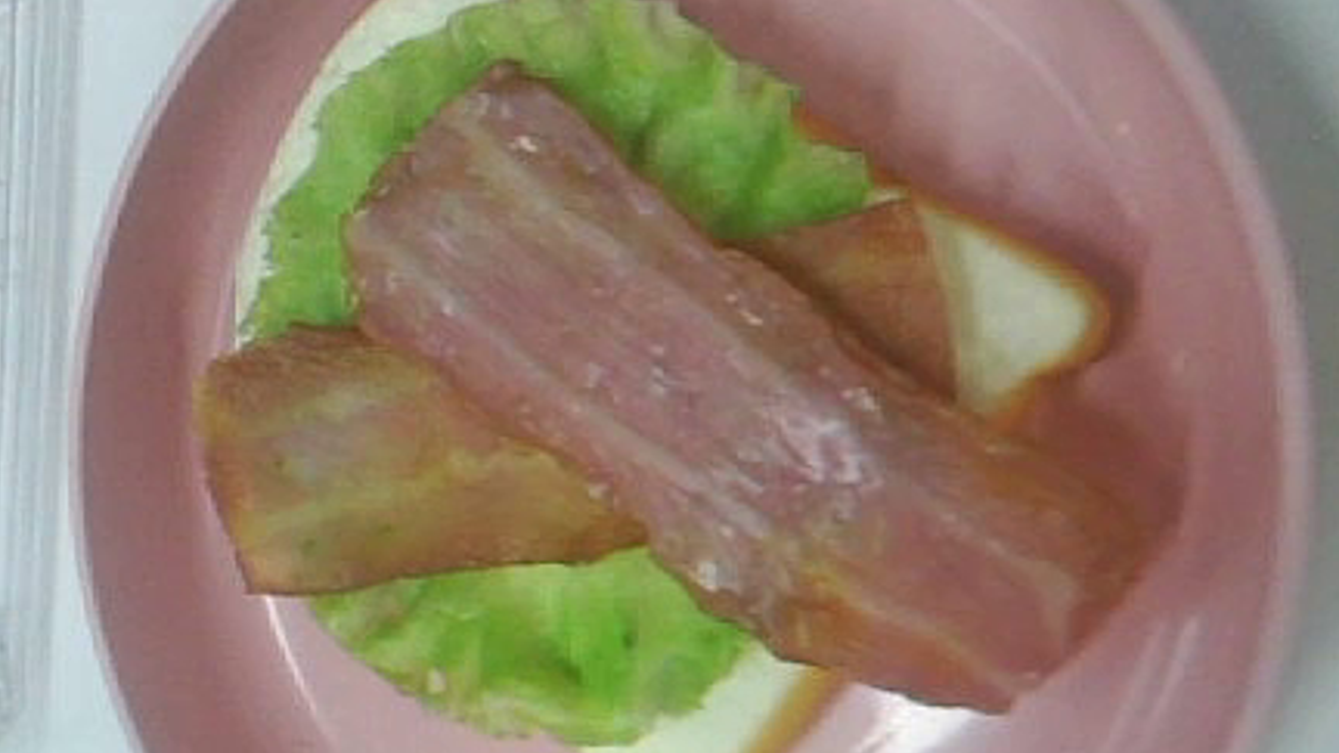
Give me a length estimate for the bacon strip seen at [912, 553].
0.125 m

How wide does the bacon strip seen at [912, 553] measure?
0.041 m

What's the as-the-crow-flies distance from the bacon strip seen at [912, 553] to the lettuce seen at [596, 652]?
0.054 m

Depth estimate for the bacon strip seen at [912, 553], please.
0.211 m

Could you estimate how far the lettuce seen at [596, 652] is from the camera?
0.241 m

